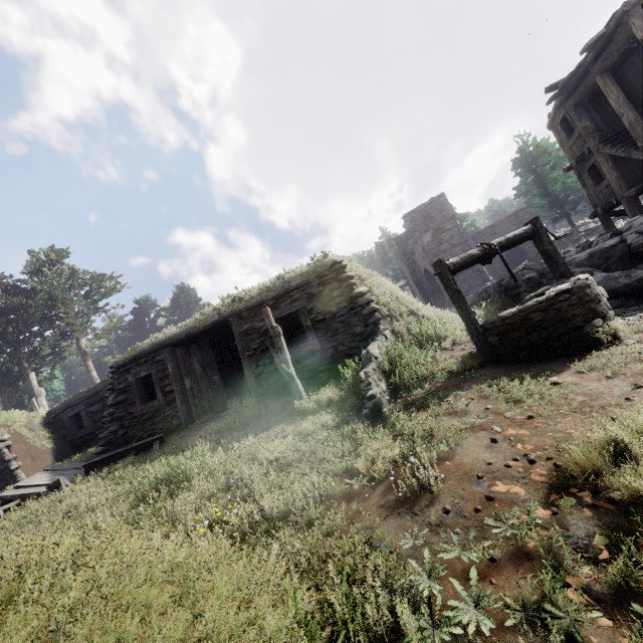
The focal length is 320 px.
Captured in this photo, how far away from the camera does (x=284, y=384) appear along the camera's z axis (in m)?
8.53

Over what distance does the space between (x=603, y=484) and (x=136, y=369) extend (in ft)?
37.6

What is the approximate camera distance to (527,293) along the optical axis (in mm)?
9031

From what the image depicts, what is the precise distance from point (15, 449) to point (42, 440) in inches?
50.4

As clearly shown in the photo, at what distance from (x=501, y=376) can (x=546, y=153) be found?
3626 cm

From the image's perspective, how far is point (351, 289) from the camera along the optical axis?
781cm

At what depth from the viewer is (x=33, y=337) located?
23344 millimetres

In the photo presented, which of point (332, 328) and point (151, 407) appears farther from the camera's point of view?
point (151, 407)

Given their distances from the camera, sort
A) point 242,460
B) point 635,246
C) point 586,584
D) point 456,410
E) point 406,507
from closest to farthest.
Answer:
point 586,584 → point 406,507 → point 456,410 → point 242,460 → point 635,246

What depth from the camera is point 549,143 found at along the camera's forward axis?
30094 millimetres

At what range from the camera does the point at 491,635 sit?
165 centimetres

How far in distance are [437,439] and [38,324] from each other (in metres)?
30.7

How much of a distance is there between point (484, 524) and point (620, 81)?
2157 cm

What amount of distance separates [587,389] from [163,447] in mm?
8641

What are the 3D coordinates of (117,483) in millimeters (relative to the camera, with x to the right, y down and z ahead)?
(-3999, 3174, 6289)

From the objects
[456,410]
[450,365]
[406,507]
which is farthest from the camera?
[450,365]

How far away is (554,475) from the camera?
2.48m

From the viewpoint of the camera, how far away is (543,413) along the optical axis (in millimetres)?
3318

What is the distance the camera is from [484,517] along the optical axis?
2.28 m

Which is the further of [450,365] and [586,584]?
[450,365]

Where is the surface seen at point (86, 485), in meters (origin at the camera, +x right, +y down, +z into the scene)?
(-4.99, 3.49, 6.84)

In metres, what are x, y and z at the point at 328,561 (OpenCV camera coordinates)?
(0.05, 1.86, 2.50)

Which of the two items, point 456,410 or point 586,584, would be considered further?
point 456,410
